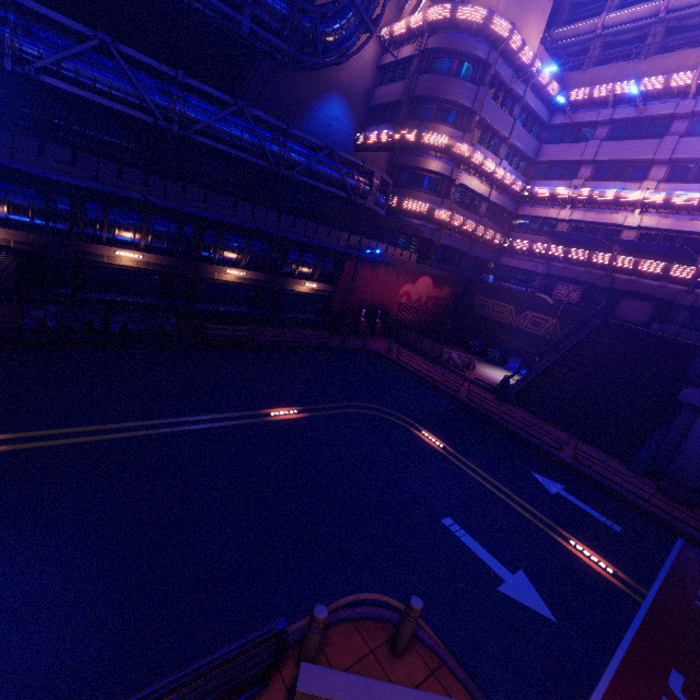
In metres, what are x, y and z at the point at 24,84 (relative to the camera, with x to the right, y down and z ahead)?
(-11.96, -9.75, 12.87)

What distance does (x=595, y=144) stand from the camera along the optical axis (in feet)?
92.9

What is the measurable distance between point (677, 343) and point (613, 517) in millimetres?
15823

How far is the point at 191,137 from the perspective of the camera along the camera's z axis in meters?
15.1

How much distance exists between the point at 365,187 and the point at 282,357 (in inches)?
454

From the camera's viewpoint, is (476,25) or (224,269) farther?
(476,25)

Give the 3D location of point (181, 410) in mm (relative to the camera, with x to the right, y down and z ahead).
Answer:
(-5254, 1887, 10883)

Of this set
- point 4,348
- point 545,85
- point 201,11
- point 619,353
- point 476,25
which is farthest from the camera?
point 545,85

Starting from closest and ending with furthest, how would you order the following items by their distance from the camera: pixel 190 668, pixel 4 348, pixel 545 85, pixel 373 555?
pixel 190 668 < pixel 373 555 < pixel 4 348 < pixel 545 85

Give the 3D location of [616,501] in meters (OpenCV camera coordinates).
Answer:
(9.55, 5.43, 12.55)

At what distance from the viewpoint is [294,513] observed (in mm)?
8117

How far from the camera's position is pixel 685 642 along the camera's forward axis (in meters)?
7.51

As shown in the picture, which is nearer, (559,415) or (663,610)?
(663,610)

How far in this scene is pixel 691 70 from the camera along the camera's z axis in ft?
81.4

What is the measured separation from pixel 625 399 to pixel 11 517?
24.1 meters

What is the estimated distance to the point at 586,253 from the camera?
92.7 ft

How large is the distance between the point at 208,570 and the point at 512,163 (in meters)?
36.2

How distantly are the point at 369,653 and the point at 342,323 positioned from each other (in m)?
20.2

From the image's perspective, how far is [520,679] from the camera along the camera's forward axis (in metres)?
5.92

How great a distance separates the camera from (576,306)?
82.9 feet

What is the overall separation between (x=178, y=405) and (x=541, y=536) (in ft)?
37.2

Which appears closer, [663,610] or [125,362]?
[663,610]

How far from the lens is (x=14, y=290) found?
15.1m
